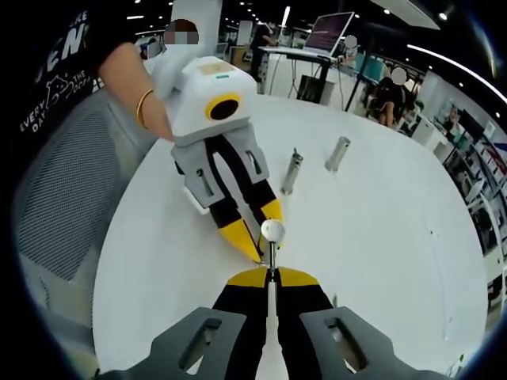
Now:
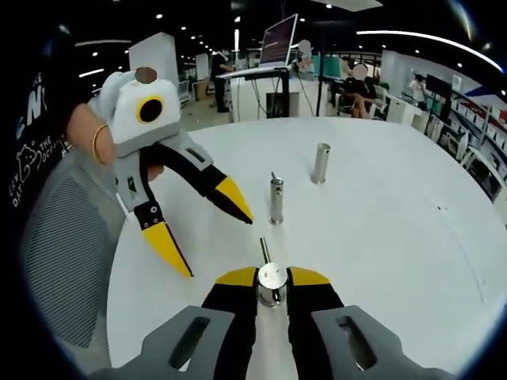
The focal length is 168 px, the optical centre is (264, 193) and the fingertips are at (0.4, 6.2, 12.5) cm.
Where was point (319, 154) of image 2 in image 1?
[339, 146]
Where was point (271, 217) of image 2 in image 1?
[282, 186]
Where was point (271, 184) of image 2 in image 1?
[292, 158]
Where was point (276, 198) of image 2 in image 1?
[292, 170]
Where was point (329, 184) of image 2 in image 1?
[340, 176]
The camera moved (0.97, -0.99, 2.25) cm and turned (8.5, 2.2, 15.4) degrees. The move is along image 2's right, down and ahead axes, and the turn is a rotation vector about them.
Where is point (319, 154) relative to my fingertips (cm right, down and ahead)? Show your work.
Match in image 1: (339, 146)
Lens distortion: small
With the camera's turn undone = (339, 146) rotated by (-8.5, -2.2, -15.4) degrees = (318, 156)
Parallax in y = 156 - 154 = 2 px, too small to triangulate
Depth by eye ≈ 23.2 cm
Right of the camera ≈ 8.1 cm
Down from the camera ≈ -5.7 cm
From the fingertips = (right, down, depth) - fingertips = (8.1, -5.7, 23.2) - (0.4, 6.2, 12.5) = (7.7, -11.9, 10.7) cm
Between the fingers? no
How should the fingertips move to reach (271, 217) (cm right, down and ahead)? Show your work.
Match in image 1: (282, 186)
Lens distortion: small
With the camera's turn undone = (282, 186) rotated by (-8.5, -2.2, -15.4) degrees = (276, 207)
Parallax in y = 207 - 217 = -10 px
Pixels from centre = 207 - 193 = 14 px
Depth = (focal length × move down - pixels from centre × move ahead) / parallax = (168 × (-0.99) - 14 × 2.25) / (-10) = (-166.32 - 31.5) / (-10) = -197.82 / (-10) = 19.8 cm
Right of the camera = (x - centre x) × depth / focal length = (271 - 264) × 19.8 / 168 = 0.8 cm
Down from the camera = (y - centre y) × depth / focal length = (217 - 193) × 19.8 / 168 = 2.8 cm
From the fingertips = (right, down, depth) - fingertips = (0.8, 2.8, 19.8) - (0.4, 6.2, 12.5) = (0.4, -3.4, 7.3) cm
Between the fingers? no
